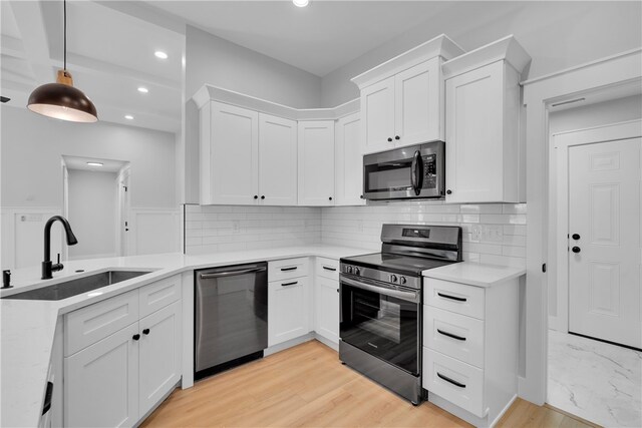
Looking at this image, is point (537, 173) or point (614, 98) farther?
point (614, 98)

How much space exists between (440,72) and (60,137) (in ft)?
20.0

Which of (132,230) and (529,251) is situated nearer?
(529,251)

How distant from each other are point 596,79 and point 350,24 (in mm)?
2014

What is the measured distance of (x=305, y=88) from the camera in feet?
12.7

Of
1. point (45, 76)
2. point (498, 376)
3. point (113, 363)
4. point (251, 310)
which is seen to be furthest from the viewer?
point (45, 76)

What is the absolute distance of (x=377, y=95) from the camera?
2.68m

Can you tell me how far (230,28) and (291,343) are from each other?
316cm

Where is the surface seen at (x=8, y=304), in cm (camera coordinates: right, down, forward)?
(-143, 41, 138)

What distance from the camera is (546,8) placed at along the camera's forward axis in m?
2.11

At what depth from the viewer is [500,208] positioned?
7.63 ft

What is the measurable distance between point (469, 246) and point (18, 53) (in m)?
4.91

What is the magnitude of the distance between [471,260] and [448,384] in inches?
38.1

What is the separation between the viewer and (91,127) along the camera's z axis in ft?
18.2

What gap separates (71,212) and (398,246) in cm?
850

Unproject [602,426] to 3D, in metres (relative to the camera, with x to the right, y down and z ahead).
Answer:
(1.76, 1.33, 1.90)

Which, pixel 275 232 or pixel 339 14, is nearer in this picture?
pixel 339 14

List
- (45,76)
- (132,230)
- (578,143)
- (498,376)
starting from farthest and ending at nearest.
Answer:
1. (132,230)
2. (45,76)
3. (578,143)
4. (498,376)

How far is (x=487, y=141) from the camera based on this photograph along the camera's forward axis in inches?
82.7

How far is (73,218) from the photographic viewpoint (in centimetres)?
770

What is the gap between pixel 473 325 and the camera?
1866mm

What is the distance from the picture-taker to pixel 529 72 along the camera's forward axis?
2189mm

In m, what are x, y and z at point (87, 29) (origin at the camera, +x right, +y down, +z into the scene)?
(-2.22, -1.75, 2.88)
